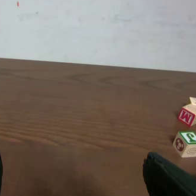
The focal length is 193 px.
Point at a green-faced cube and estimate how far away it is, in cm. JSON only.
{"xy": [189, 144], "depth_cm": 29.4}
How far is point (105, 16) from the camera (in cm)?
53.8
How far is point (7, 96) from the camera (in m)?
0.433
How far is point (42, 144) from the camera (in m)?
0.319
